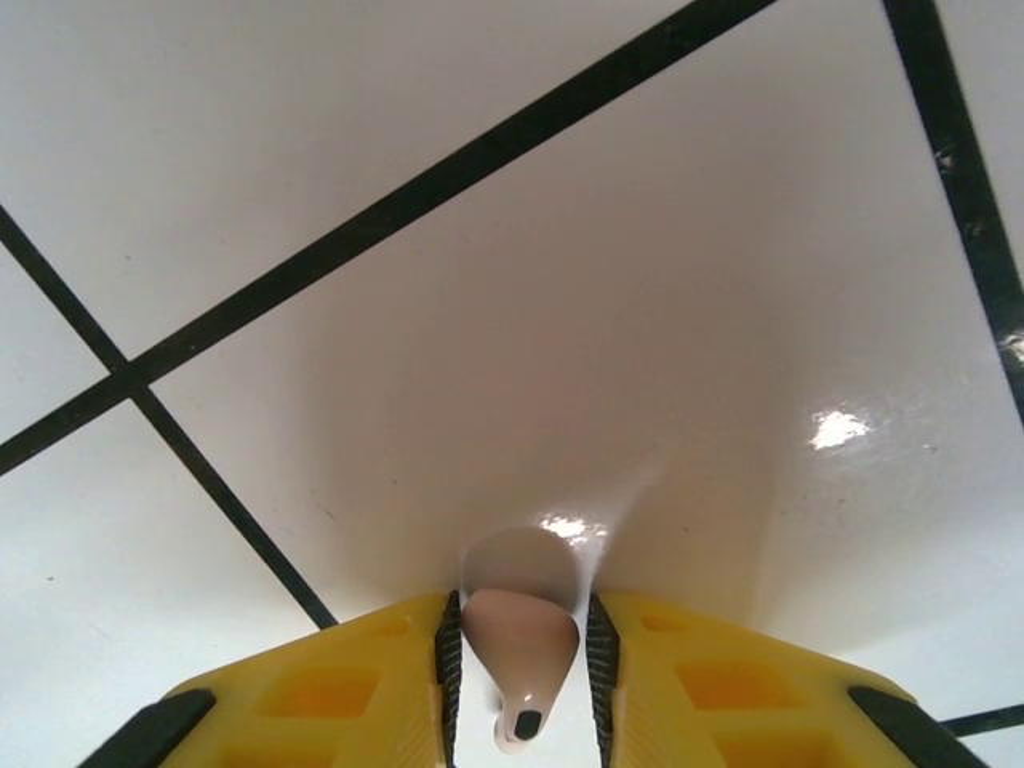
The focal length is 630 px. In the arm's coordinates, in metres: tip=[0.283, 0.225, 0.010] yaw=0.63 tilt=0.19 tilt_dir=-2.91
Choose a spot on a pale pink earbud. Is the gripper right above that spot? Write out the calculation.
Pale pink earbud: at (516, 653)
Spot straight below the gripper: (525, 623)
Offset right in the image ≈ -0.001 m
Offset up in the image ≈ -0.001 m
Image right, in the arm's axes = (cos(yaw), sin(yaw)) = (cos(0.63), sin(0.63)) = (0.808, 0.589)
Image up, in the arm's axes = (-sin(yaw), cos(yaw)) = (-0.589, 0.808)
Move = offset right × image right + offset up × image up = -0.001 × (0.808, 0.589) + (-0.001) × (-0.589, 0.808) = (0.000, -0.001) m
New position = tip + move = (0.283, 0.225) + (0.000, -0.001) = (0.283, 0.224) m
Length of the move = √(0.000² + (-0.001)²) = 0.001 m
Lined up (within 0.02 m)? 0.001 < 0.02, so yes
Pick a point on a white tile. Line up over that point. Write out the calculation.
White tile: at (480, 240)
Spot straight below the gripper: (525, 623)
Offset right in the image ≈ -0.004 m
Offset up in the image ≈ 0.056 m
Image right, in the arm's axes = (cos(yaw), sin(yaw)) = (cos(0.63), sin(0.63)) = (0.808, 0.589)
Image up, in the arm's axes = (-sin(yaw), cos(yaw)) = (-0.589, 0.808)
Move = offset right × image right + offset up × image up = -0.004 × (0.808, 0.589) + 0.056 × (-0.589, 0.808) = (-0.036, 0.043) m
New position = tip + move = (0.283, 0.225) + (-0.036, 0.043) = (0.247, 0.268) m
Length of the move = √((-0.036)² + 0.043²) = 0.056 m
Lined up before the move (within 0.02 m)? 0.056 ≥ 0.02, so no
